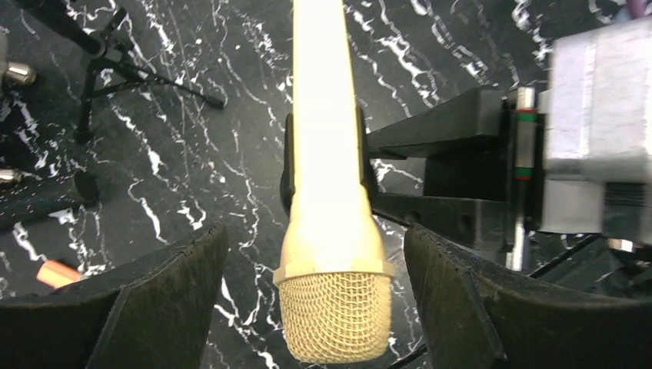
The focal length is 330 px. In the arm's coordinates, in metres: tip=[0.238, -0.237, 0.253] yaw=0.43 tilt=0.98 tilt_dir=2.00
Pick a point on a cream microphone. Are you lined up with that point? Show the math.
Cream microphone: at (334, 274)
Going straight down, the gripper lands at: (314, 227)
Offset right in the image ~ 0.007 m
Offset up in the image ~ -0.015 m
Image right, in the arm's axes = (cos(yaw), sin(yaw)) = (cos(0.43), sin(0.43)) = (0.909, 0.417)
Image up, in the arm's axes = (-sin(yaw), cos(yaw)) = (-0.417, 0.909)
Move = offset right * image right + offset up * image up = 0.007 * (0.909, 0.417) + (-0.015) * (-0.417, 0.909) = (0.013, -0.011) m
Target = tip + move = (0.238, -0.237) + (0.013, -0.011) = (0.251, -0.248) m
Distance to move = sqrt(0.013**2 + (-0.011)**2) = 0.017 m
Lined up (within 0.02 m)? 0.017 < 0.02, so yes
